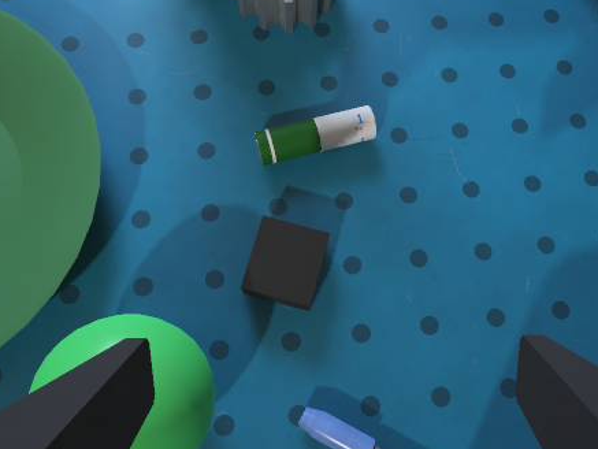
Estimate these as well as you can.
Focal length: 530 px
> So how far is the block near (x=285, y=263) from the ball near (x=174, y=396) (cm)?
6.6 centimeters.
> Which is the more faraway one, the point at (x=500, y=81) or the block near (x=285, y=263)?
The point at (x=500, y=81).
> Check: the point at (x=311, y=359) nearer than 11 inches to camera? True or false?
True.
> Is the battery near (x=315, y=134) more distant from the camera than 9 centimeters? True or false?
True.
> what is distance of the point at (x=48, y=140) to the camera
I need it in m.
0.222 meters.
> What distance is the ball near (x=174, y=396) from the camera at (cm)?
15.8 centimeters.
